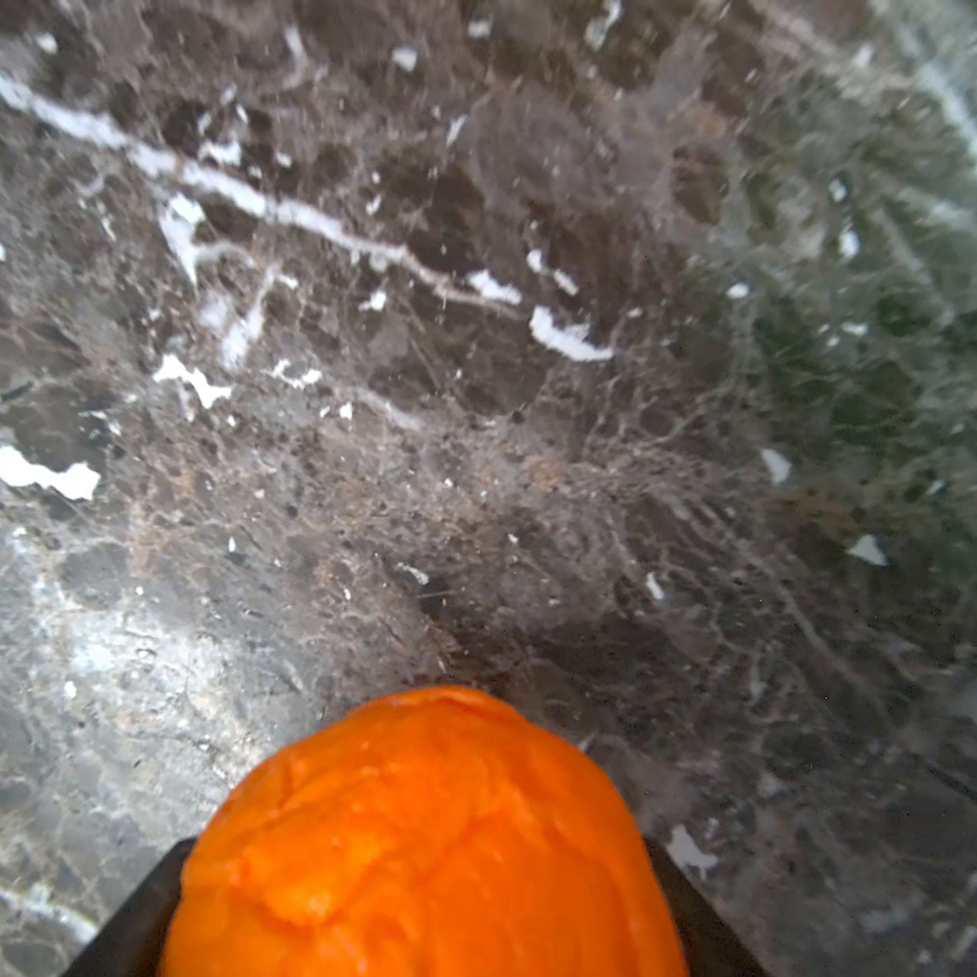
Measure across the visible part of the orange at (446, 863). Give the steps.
True size ~ 5.6 cm
Endpoints: (187, 863), (648, 863)
Size in pixels = 648 - 187 = 461 px
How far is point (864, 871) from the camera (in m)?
0.134
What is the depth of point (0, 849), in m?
0.141
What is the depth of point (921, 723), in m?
0.136
